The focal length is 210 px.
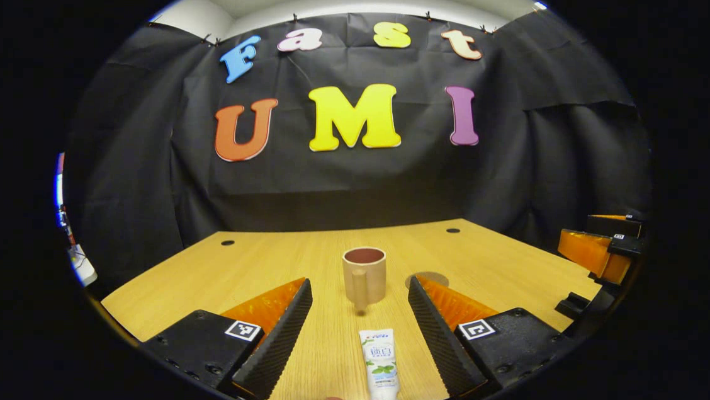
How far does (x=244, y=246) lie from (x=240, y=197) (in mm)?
254

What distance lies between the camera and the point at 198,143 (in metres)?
0.61

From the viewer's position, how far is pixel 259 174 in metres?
0.69

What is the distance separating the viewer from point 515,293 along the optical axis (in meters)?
0.23

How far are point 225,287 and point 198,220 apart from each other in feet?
1.75

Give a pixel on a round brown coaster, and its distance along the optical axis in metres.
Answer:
[439,277], 0.348 metres

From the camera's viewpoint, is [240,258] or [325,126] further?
[325,126]

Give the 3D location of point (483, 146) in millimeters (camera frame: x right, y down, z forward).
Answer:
(526, -252, 681)

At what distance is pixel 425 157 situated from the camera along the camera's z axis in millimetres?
708

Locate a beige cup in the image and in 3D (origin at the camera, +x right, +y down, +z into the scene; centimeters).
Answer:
(365, 276), at (1.3, 11.8, 25.7)

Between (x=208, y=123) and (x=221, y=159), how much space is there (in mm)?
205

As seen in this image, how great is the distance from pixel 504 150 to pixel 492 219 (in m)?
0.34

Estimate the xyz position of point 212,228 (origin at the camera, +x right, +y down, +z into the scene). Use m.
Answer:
(-0.608, 0.139, 0.692)

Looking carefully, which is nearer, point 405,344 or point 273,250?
point 405,344

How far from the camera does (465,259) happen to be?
40.2cm

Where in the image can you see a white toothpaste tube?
[379,365]

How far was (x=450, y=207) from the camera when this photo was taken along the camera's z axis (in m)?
0.75

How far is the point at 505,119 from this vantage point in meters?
0.61

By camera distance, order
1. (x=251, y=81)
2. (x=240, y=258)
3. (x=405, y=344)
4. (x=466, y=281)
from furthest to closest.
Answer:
(x=251, y=81) > (x=240, y=258) > (x=466, y=281) > (x=405, y=344)

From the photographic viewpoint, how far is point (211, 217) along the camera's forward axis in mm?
690
